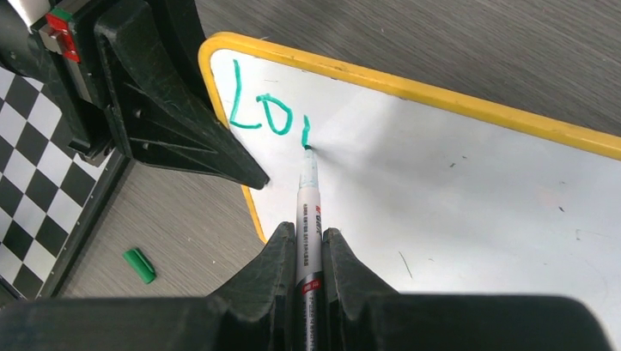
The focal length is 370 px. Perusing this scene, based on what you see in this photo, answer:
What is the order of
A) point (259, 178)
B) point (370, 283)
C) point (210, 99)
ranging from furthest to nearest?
point (259, 178)
point (210, 99)
point (370, 283)

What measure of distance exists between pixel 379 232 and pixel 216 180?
19.4cm

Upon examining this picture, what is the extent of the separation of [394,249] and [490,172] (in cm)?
10.0

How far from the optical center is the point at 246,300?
0.077 m

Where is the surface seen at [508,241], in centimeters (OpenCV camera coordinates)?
(9.3, 3.1, 17.0)

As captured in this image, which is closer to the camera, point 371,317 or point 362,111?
point 371,317

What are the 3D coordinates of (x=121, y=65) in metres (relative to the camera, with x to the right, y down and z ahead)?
(-0.082, -0.048, 0.164)

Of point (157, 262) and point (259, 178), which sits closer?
point (259, 178)

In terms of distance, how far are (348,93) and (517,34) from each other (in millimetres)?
207

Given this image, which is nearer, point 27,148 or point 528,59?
point 528,59

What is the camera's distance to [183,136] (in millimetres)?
206

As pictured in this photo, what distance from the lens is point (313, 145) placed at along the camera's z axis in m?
0.183

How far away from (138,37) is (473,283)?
0.217 m

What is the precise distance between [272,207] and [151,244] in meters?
0.197

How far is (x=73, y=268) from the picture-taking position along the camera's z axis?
42.0cm

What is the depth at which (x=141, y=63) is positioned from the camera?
15.9cm

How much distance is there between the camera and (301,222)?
13.8 centimetres

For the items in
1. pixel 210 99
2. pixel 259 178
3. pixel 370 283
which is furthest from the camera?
pixel 259 178

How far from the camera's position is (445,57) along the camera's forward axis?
11.58 inches

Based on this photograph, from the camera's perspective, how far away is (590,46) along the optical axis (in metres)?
0.264

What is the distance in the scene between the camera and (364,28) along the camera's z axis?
31.1cm

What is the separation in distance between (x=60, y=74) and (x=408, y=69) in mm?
238

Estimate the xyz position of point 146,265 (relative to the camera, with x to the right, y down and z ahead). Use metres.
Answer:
(-0.171, 0.095, 0.387)
